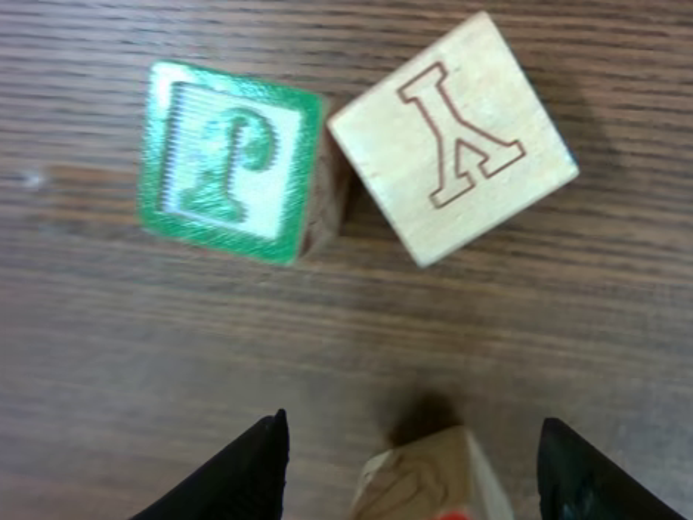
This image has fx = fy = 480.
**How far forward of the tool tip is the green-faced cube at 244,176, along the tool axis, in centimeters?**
0.8 cm

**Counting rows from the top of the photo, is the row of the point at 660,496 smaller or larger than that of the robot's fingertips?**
larger

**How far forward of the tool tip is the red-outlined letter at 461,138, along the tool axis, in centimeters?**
0.6 cm

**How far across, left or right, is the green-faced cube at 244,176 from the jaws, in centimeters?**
left 2.8 cm

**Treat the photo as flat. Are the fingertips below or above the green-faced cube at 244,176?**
below

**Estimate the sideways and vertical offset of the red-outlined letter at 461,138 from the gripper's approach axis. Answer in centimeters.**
right 0.8 cm, up 5.8 cm

